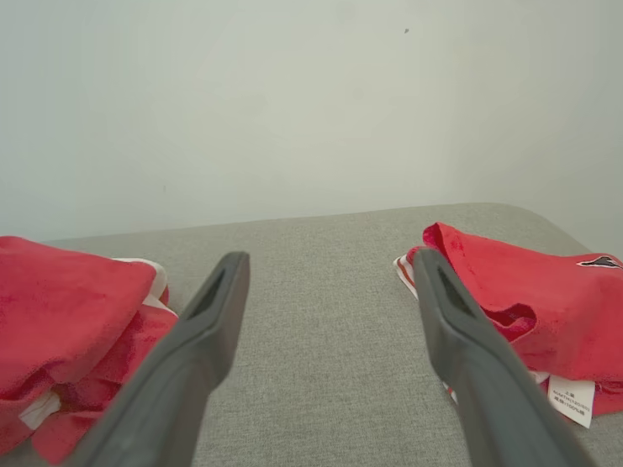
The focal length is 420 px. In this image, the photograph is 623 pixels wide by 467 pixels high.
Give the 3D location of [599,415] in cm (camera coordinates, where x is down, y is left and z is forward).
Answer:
(11.1, -17.4, 23.7)

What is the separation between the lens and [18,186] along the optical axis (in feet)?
2.102

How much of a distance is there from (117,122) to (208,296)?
59.8cm

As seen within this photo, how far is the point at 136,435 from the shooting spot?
0.215 ft

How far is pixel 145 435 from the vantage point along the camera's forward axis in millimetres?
66

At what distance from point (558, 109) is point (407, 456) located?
2.051ft

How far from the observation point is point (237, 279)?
10.1 cm

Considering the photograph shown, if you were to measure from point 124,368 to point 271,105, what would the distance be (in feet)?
1.487

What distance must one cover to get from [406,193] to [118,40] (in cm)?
47.7

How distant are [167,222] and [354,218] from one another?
1.113 ft

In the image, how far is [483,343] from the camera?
7.5 cm

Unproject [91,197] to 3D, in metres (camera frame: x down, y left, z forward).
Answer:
(-0.055, 0.337, 0.657)

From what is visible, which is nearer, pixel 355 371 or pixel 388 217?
pixel 355 371

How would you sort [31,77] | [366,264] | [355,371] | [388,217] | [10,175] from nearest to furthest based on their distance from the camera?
[355,371]
[366,264]
[388,217]
[31,77]
[10,175]

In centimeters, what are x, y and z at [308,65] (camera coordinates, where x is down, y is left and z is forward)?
(-24.0, 0.3, 58.4)

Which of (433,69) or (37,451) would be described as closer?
(37,451)

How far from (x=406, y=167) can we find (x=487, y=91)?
0.556 ft

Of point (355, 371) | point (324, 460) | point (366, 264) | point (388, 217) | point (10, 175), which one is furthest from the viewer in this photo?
point (10, 175)

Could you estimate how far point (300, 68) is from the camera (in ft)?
1.918

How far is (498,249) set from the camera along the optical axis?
333 millimetres

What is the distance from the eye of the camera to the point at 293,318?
325 millimetres

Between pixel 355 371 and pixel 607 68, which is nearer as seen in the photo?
pixel 355 371

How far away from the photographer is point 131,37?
556 millimetres
